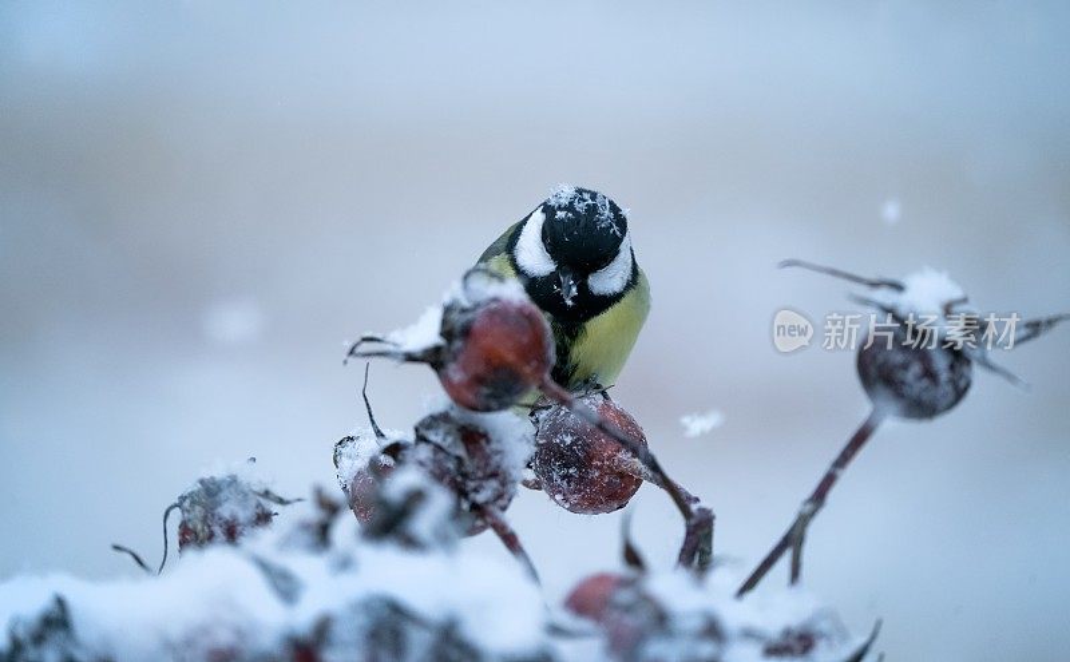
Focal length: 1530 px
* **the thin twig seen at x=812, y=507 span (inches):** 1.9
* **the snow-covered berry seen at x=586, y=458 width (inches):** 1.1
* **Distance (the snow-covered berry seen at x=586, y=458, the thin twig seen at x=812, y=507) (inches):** 3.0
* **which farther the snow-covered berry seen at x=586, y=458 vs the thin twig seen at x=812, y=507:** snow-covered berry
